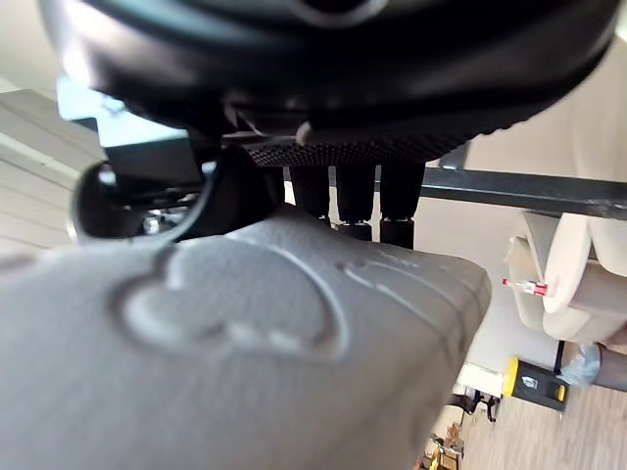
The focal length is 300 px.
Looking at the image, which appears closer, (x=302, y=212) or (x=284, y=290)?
(x=284, y=290)

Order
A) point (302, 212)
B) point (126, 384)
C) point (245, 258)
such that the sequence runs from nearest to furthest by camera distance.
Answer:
point (126, 384) < point (245, 258) < point (302, 212)

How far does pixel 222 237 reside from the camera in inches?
2.51

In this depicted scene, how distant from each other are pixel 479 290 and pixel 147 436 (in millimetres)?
87

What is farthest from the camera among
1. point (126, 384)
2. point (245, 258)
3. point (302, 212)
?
point (302, 212)

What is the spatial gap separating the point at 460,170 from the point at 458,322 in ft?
0.84

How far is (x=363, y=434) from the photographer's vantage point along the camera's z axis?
46mm

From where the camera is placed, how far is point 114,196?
0.06 meters

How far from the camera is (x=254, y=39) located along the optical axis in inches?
1.56

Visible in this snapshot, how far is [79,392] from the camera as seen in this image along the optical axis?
3.5 cm

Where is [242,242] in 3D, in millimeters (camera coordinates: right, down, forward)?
(-17, 1, 63)

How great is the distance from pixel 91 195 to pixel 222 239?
0.089 feet

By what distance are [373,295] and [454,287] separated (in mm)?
29

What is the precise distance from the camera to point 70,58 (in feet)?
0.13

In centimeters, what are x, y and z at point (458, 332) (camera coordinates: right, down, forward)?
(3.3, 2.2, 6.9)

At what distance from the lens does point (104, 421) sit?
35mm

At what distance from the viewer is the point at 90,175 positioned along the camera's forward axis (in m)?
0.06

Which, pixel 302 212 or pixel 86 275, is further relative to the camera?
pixel 302 212

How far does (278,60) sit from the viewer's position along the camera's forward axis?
42 millimetres

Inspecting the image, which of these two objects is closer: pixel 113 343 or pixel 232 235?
pixel 113 343

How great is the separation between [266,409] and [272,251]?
31 millimetres

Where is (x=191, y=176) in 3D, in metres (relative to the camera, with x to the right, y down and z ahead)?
(-0.026, -0.013, 0.061)
